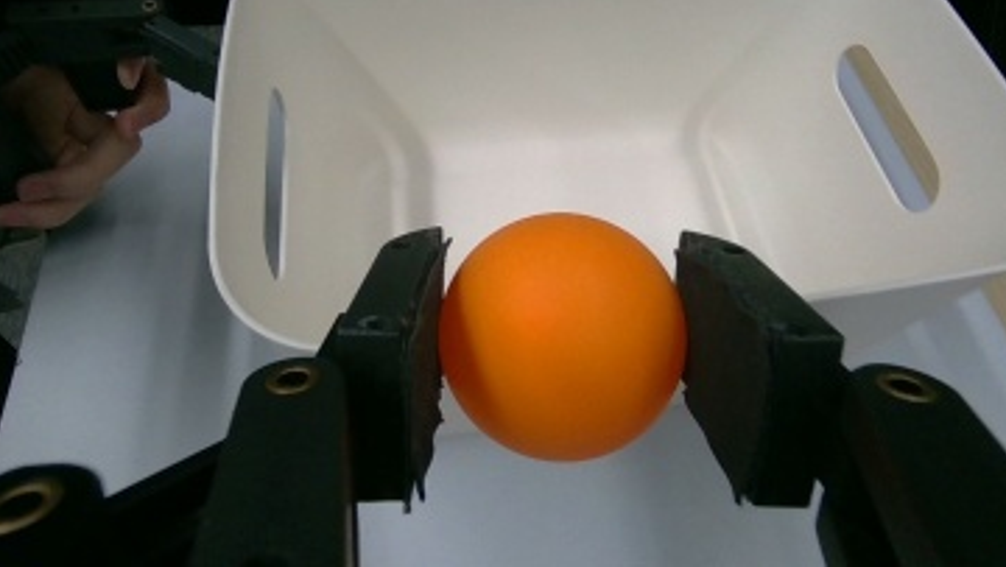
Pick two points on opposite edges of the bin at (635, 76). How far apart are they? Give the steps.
Physical span ≈ 26.3 cm
Edge pixels: (213, 141), (992, 68)
Apparent span = √((992 − 213)² + (141 − 68)²) = 782 px
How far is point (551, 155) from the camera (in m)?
0.364
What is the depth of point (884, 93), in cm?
40.9
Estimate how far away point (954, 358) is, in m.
0.315
